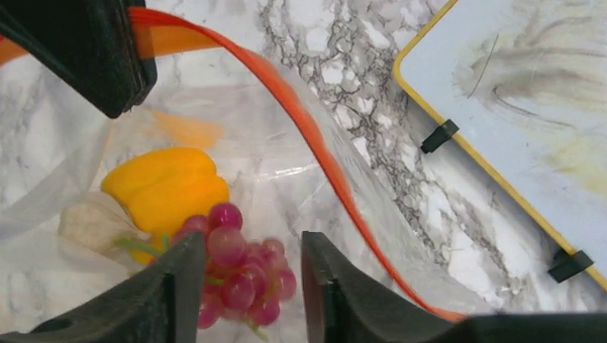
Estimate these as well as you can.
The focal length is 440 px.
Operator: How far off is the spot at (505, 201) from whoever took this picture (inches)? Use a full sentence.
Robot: The camera sees the spot at (505, 201) at a depth of 15.9 in.
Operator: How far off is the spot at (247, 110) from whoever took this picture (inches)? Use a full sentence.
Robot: The camera sees the spot at (247, 110) at a depth of 15.9 in.
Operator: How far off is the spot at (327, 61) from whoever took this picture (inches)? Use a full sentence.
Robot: The camera sees the spot at (327, 61) at a depth of 17.4 in.
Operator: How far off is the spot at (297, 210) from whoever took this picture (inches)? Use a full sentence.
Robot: The camera sees the spot at (297, 210) at a depth of 14.5 in.
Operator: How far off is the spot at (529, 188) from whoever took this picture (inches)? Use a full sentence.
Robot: The camera sees the spot at (529, 188) at a depth of 14.6 in.
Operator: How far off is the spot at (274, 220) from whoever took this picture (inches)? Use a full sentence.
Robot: The camera sees the spot at (274, 220) at a depth of 14.2 in.
